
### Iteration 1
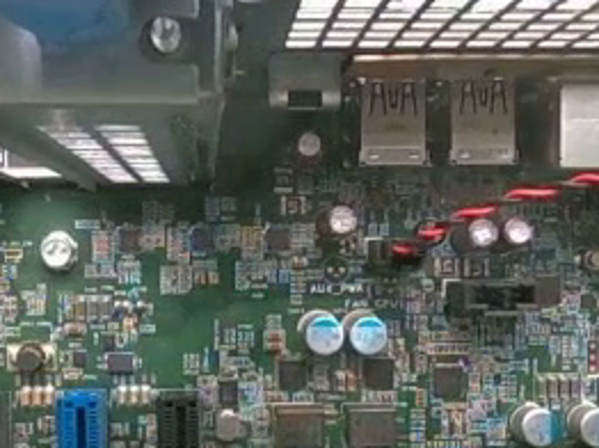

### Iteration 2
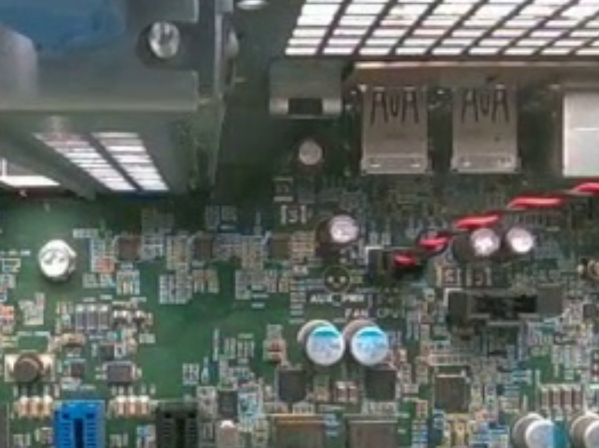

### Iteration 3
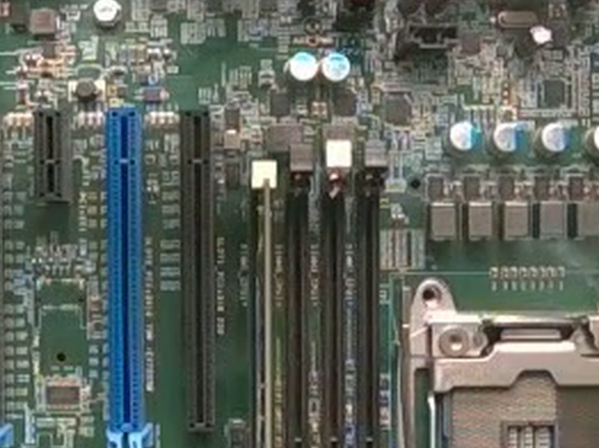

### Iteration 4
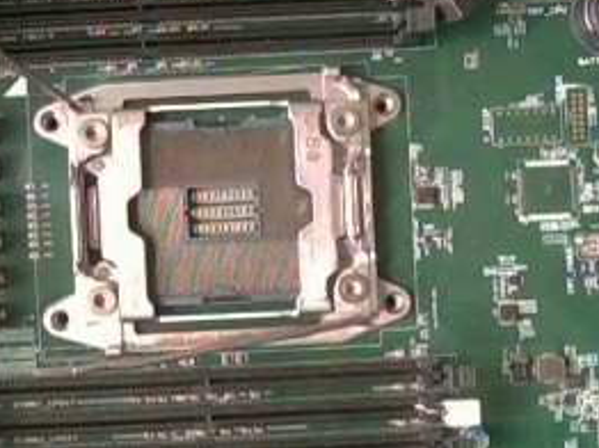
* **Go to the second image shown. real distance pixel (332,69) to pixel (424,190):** 44 mm.
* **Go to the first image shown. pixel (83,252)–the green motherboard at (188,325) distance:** 27 mm.
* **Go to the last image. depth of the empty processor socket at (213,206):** 252 mm.
